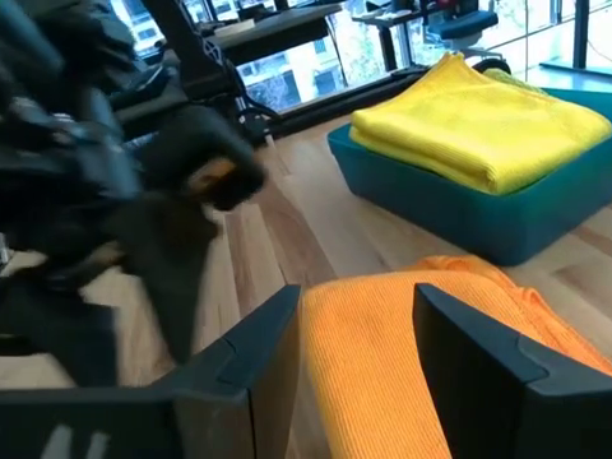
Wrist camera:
Is point (395, 347) nearer to the camera than point (92, 97), or the other way round? point (92, 97)
how much farther is point (607, 125) compared to the orange towel at (372, 348)
I need it in metres. Roughly is fine. Digits only. 0.05
Based on this photo, what's the distance between the orange towel at (372, 348) and point (607, 125)? I need it in metres. Roughly is fine. Digits only. 0.26
Between point (555, 297) and point (407, 258), how much farther out is the latter? I need it in metres. Roughly is fine. Digits only. 0.08
